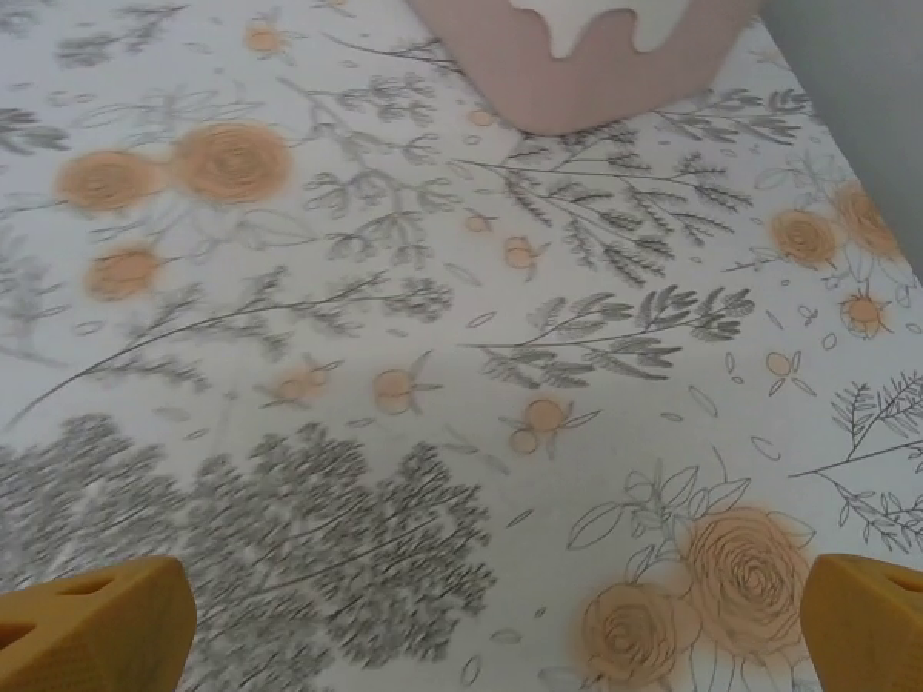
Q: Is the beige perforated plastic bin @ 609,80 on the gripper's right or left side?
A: Confirmed: right.
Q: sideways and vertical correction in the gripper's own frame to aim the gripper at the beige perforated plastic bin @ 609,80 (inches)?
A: Move 1.7 inches to the right and 2.7 inches up.
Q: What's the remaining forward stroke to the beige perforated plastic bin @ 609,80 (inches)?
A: Something like 6.9 inches.
